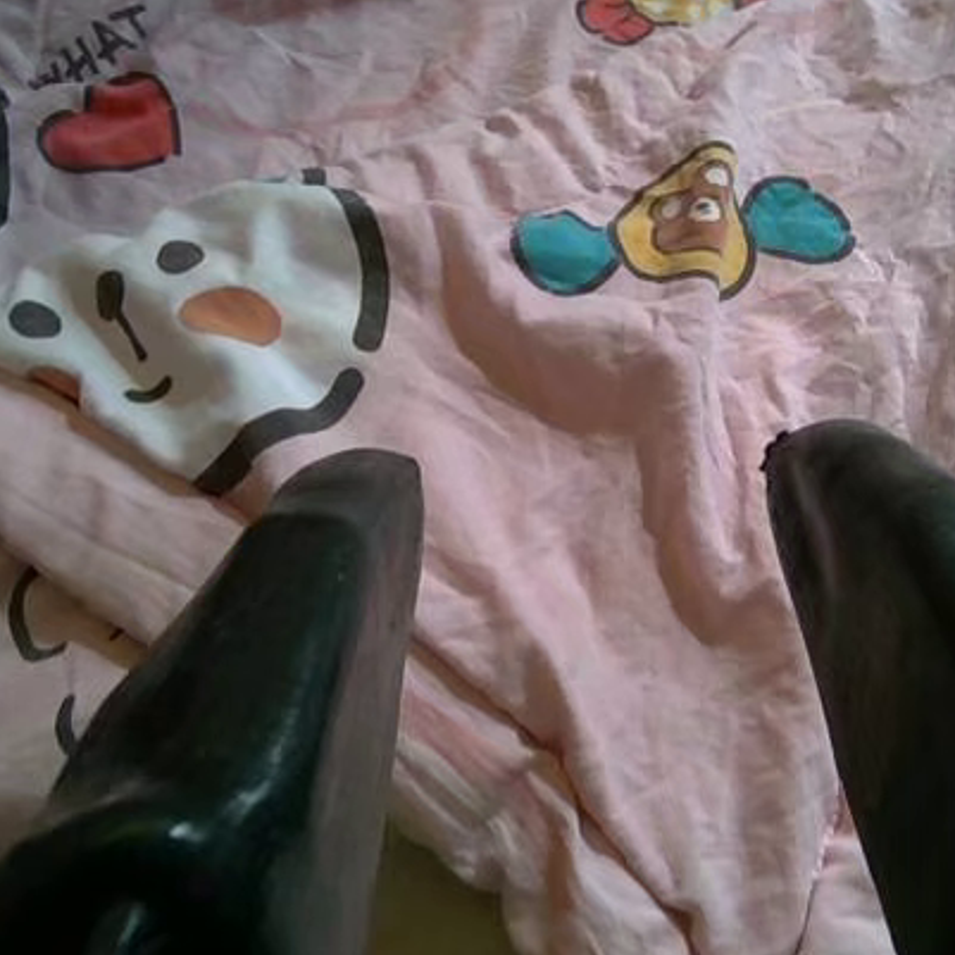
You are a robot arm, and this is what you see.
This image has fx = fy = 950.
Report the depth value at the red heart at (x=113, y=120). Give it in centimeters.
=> Roughly 45.9 centimeters.
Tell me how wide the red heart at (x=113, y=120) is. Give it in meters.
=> Approximately 0.064 meters.
